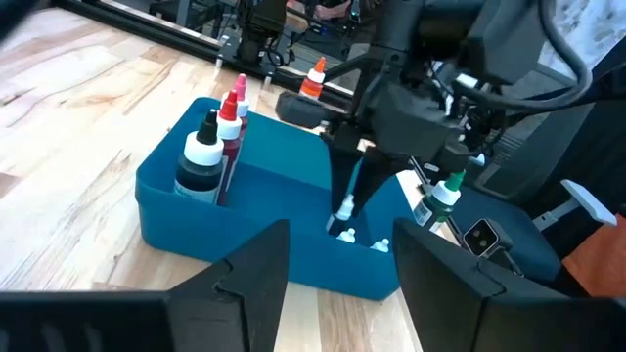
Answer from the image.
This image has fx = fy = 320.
Fingertips to the white cap at (202, 154), what's the distance? Reply in plain English.

That's about 15.9 centimeters.

What's the left-right separation from the fingertips to the blue bin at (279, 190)? Reply in plain English.

Should be 5.6 centimeters to the left.

how far do the fingers have to go forward to get to the blue bin
Reply in plain English.

27.3 centimeters from the fingertips.

